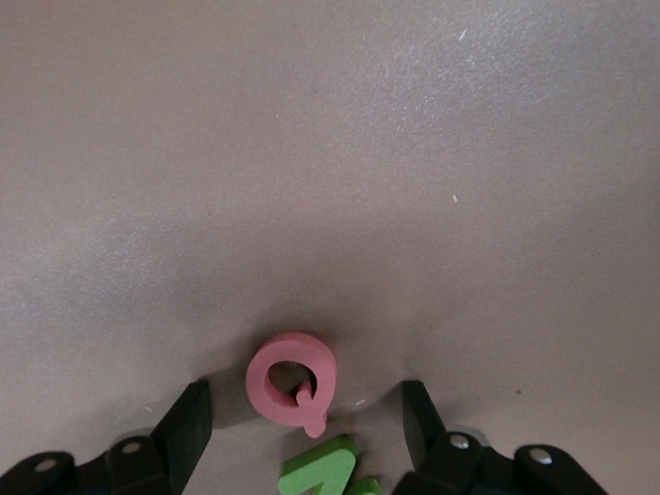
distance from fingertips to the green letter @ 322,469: 3 centimetres
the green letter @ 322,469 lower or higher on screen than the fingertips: lower
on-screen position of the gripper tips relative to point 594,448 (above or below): above
